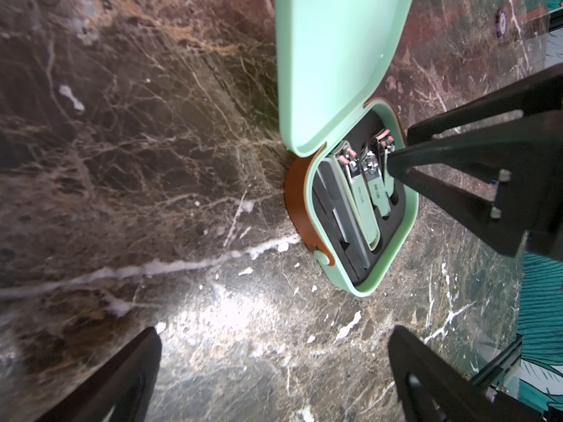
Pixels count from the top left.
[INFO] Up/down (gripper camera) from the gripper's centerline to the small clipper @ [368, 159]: Up.
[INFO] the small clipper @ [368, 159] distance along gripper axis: 0.096 m.
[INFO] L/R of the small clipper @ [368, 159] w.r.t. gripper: Right.
